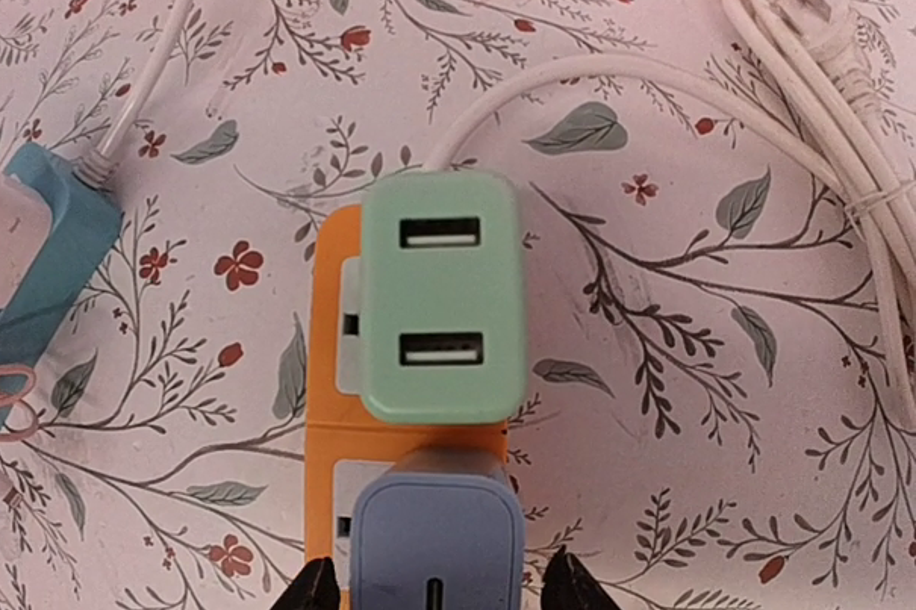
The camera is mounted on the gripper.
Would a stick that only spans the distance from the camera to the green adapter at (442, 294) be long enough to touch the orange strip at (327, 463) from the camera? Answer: no
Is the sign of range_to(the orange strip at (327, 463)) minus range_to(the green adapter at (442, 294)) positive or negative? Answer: positive
